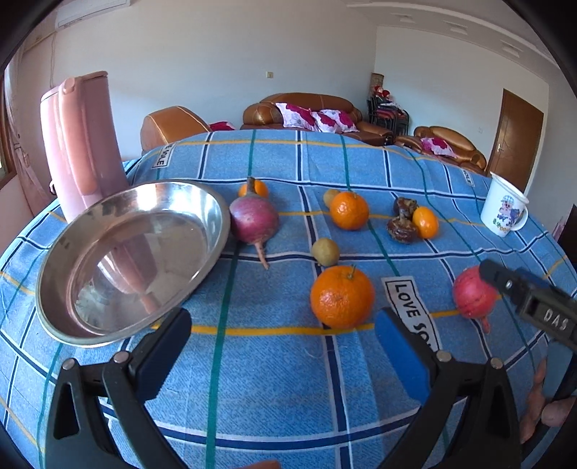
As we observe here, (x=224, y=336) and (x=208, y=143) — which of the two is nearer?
(x=224, y=336)

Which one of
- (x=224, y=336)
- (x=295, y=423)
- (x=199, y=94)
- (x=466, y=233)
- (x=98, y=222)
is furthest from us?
(x=199, y=94)

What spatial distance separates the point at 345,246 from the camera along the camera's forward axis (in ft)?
0.739

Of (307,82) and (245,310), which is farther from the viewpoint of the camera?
(307,82)

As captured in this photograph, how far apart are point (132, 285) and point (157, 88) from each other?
2.372 meters

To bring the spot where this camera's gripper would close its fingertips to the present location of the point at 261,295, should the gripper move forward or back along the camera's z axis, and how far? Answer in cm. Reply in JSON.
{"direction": "forward", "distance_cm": 4.5}

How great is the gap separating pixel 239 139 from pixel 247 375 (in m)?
0.344

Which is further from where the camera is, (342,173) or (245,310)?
(342,173)

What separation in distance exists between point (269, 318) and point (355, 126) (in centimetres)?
340.4

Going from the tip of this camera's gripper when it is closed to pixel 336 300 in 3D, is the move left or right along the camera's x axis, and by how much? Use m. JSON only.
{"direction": "right", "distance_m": 0.036}

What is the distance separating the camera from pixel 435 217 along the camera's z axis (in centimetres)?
23.0

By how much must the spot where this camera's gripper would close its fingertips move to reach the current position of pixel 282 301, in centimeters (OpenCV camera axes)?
(0.1, 0.8, 3.8)

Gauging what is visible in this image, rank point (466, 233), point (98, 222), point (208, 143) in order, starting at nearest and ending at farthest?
point (98, 222), point (466, 233), point (208, 143)

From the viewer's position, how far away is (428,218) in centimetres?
22.8

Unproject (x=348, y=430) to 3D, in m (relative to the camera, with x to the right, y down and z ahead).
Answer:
(0.039, 0.109, 0.093)

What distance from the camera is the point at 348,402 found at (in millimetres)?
108

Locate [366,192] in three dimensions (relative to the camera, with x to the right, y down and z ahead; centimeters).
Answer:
(13.5, -8.6, 32.5)

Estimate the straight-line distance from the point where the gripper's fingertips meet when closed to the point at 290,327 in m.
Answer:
0.031

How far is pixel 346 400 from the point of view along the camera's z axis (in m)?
0.109

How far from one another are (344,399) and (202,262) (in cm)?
16.5

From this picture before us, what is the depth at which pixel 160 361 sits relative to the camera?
0.068 m

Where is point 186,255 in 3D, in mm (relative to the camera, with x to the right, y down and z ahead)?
(-94, 9, 204)

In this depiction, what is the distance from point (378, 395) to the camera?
109 millimetres

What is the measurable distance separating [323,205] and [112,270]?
26.9cm

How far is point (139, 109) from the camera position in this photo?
5.024ft

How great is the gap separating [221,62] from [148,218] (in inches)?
99.31

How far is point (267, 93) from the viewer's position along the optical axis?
2294 millimetres
